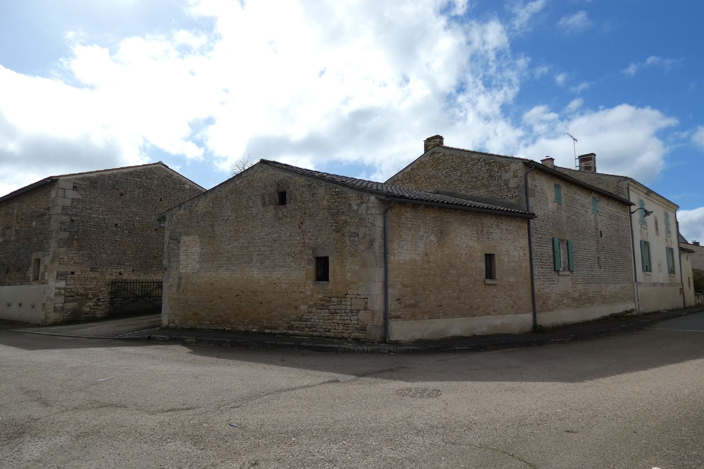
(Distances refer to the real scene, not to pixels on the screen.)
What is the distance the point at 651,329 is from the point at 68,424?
17.2 meters

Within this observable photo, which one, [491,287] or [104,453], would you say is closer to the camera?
[104,453]

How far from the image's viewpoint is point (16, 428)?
445 cm

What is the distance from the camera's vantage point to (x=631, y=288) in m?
19.3

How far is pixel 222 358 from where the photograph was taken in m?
8.82

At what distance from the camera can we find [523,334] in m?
12.3

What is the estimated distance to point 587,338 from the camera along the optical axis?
12.6m

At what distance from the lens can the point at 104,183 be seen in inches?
665

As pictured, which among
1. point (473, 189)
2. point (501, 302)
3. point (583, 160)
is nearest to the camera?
point (501, 302)

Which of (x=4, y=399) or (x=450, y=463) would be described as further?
(x=4, y=399)

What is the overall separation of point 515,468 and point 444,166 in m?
13.8

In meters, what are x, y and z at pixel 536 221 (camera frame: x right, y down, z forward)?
(6.02, -0.43, 13.82)

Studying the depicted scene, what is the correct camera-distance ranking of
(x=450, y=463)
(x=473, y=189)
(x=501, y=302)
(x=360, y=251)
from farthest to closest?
(x=473, y=189) → (x=501, y=302) → (x=360, y=251) → (x=450, y=463)

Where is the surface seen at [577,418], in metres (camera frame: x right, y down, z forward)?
(2.56, 2.09, 4.80)

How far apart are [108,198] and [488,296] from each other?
1490cm

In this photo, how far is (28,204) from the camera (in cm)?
1712

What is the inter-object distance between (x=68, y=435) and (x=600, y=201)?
19428 millimetres

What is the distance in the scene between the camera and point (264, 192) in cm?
1210

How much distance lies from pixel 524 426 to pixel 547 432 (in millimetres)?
234

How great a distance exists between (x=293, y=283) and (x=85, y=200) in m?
10.6

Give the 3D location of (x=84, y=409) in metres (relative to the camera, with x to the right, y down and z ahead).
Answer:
(-3.23, 2.11, 5.11)

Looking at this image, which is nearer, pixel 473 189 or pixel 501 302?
pixel 501 302

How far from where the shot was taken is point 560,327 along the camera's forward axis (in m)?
14.1
